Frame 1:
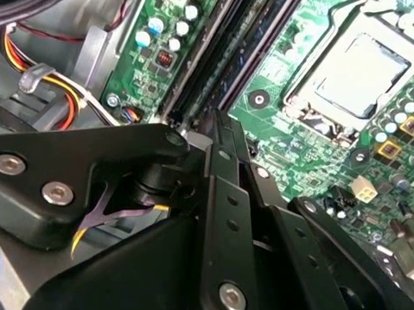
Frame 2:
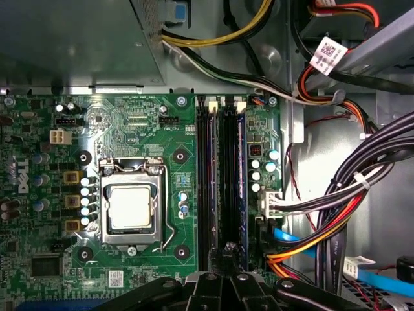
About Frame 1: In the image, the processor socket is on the right.
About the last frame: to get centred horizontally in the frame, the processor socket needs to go right.
